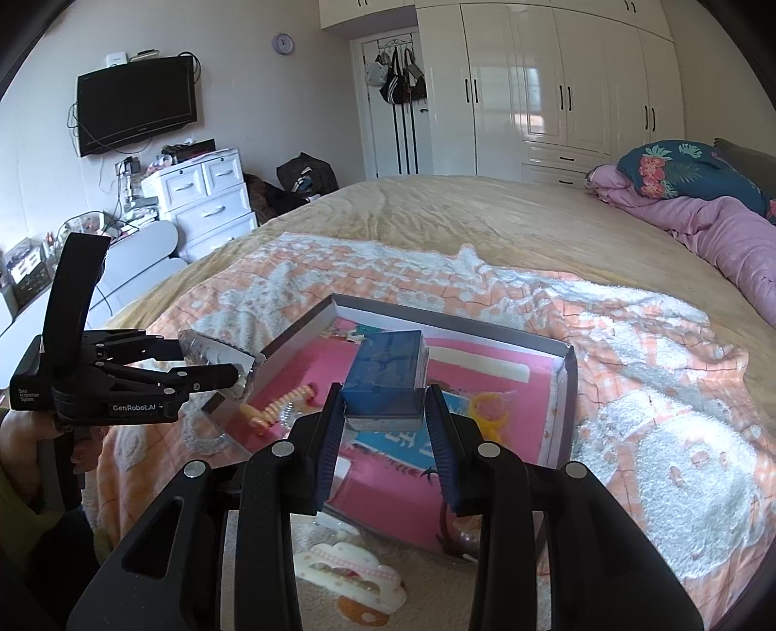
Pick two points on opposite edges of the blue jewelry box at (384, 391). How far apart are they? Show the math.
True size ≈ 4.4 cm
Edges: (384, 431), (385, 331)
Size in pixels = sqrt((385 - 384)^2 + (431 - 331)^2) = 100 px
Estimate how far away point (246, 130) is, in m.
1.669
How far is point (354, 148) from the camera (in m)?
2.961
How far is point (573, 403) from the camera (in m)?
0.210
